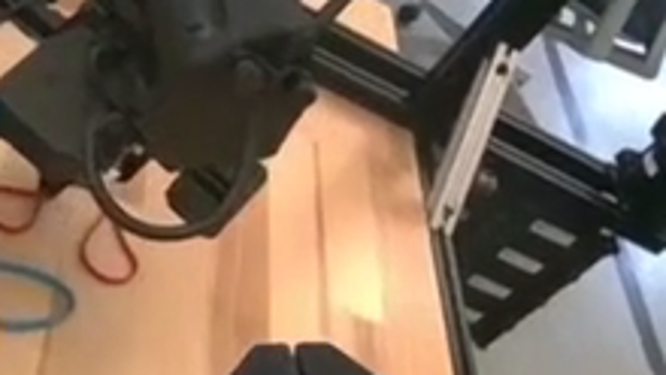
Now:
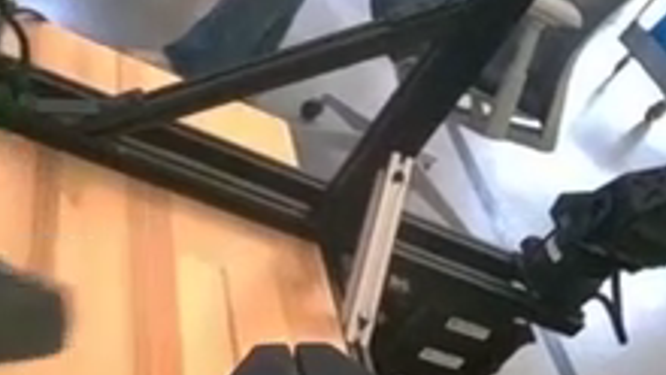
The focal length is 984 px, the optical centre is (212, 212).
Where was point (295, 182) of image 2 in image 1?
[394, 67]
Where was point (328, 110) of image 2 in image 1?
[425, 15]
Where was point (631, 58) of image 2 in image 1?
out of view
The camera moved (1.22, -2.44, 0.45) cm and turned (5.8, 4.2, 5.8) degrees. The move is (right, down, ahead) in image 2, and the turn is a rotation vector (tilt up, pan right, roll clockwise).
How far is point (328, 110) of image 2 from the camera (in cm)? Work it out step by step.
In image 1: (425, 15)
Lens distortion: small
Without the rotation = (425, 15) rotated by (-5.8, -4.2, -5.8) degrees = (333, 102)
Disparity in y = 102 - 110 = -8 px, too small to triangulate
Depth: about 316.7 cm
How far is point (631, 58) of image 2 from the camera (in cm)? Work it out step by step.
In image 1: out of view, so can't triangulate
Depth: about 491.0 cm
